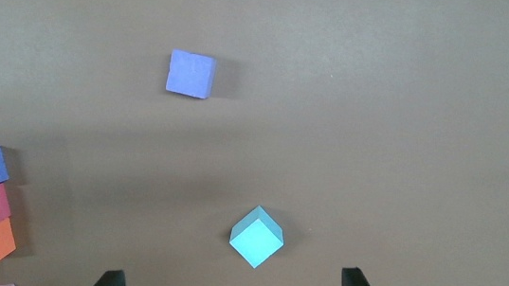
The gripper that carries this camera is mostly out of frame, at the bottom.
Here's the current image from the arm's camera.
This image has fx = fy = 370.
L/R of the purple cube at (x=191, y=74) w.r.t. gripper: Left
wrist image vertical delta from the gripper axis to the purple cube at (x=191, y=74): 10.9 cm up
